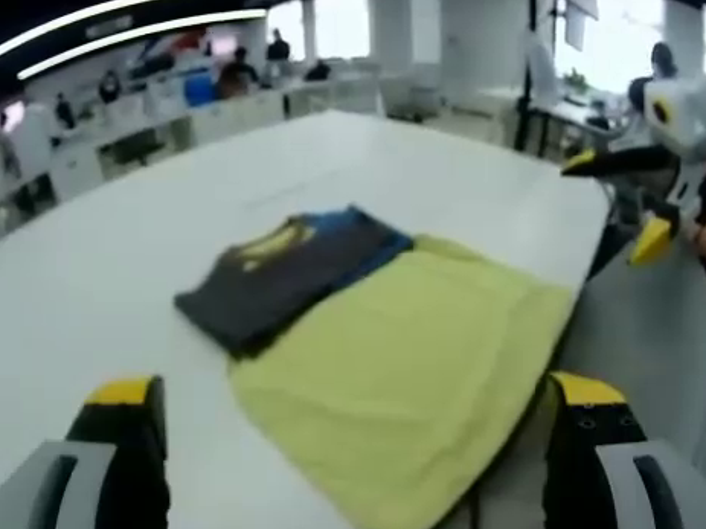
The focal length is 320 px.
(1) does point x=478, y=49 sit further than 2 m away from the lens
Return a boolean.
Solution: true
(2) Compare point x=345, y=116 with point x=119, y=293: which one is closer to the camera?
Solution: point x=119, y=293
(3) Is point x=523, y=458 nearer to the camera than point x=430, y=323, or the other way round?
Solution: point x=523, y=458
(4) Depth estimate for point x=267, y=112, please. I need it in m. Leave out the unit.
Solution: 2.4
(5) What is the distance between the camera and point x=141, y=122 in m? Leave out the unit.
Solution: 1.8
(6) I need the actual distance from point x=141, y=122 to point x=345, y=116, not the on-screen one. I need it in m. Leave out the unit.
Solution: 1.7
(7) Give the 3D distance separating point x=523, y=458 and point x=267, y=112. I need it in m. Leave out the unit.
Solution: 2.7
